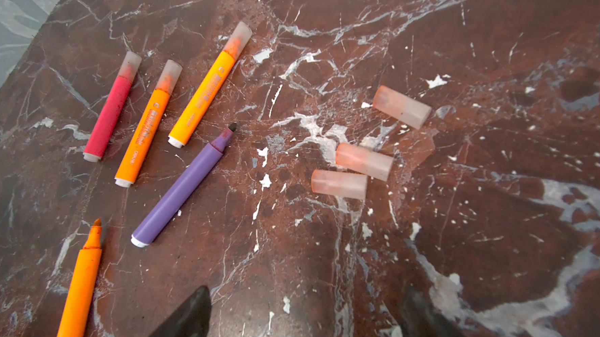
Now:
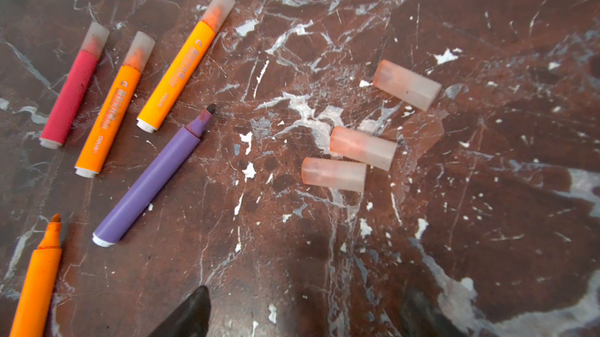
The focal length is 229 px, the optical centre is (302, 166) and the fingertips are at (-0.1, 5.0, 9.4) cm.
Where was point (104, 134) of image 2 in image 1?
[139, 149]
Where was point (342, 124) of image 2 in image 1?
[346, 141]
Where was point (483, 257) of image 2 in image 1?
[468, 256]
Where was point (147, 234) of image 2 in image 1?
[176, 237]
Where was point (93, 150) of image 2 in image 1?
[129, 163]
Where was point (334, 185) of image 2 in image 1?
[339, 193]
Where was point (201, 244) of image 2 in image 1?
[224, 245]
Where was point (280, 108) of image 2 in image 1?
[292, 127]
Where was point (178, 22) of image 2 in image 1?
[202, 50]
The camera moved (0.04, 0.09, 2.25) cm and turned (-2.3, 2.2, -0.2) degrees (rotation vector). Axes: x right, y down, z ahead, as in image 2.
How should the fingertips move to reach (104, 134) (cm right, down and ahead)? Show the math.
Same point in image 1: (139, 149)
Lens distortion: small
Corrected for the turn = (139, 149) rotated by (2.3, -2.2, 0.2) degrees = (125, 138)
Parallax in x = 125 - 104 = 21 px
Pixels from centre = 125 - 302 = -177 px
Depth = (focal length * move right - pixels from centre * move ahead) / parallax = (229 * 0.04 - (-177) * 2.25) / 21 = (9.16 - (-398.25)) / 21 = 407.41 / 21 = 19.4 cm
Right of the camera = (x - centre x) * depth / focal length = (104 - 302) * 19.4 / 229 = -16.8 cm
Down from the camera = (y - centre y) * depth / focal length = (134 - 166) * 19.4 / 229 = -2.7 cm
Offset = (right, down, depth) - fingertips = (-16.8, -2.7, 19.4) - (-0.1, 5.0, 9.4) = (-16.7, -7.7, 10.0) cm
Between the fingers? no
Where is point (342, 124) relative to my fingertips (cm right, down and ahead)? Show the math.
Same point in image 1: (346, 141)
Lens distortion: small
Corrected for the turn = (346, 141) rotated by (2.3, -2.2, 0.2) degrees = (337, 132)
Parallax in y = 132 - 124 = 8 px, too small to triangulate
Depth by eye: about 14.9 cm
Right of the camera = (x - centre x) * depth / focal length = (342 - 302) * 14.9 / 229 = 2.6 cm
Down from the camera = (y - centre y) * depth / focal length = (124 - 166) * 14.9 / 229 = -2.7 cm
Offset = (right, down, depth) - fingertips = (2.6, -2.7, 14.9) - (-0.1, 5.0, 9.4) = (2.7, -7.7, 5.5) cm
Between the fingers? no
